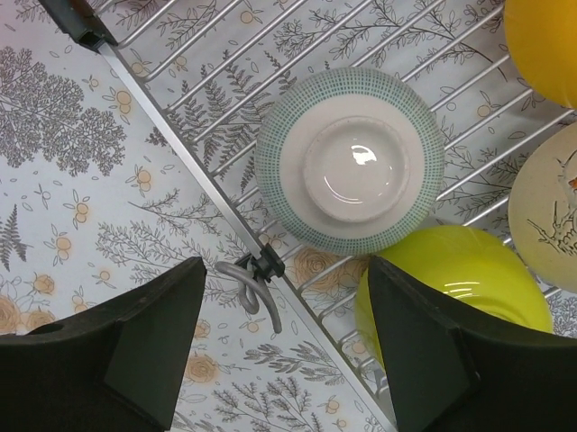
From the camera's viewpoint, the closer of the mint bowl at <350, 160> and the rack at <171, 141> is the mint bowl.
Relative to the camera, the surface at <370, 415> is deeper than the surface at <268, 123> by 11.4 cm.
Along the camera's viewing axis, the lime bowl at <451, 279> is 18.0 cm out.
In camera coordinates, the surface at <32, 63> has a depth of 26.3 cm.
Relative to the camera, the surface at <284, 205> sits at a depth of 18.5 cm.
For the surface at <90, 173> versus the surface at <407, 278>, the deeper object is the surface at <90, 173>.
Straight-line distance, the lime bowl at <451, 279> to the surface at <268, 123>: 12.5 cm.
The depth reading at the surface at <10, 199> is 28.8 cm.
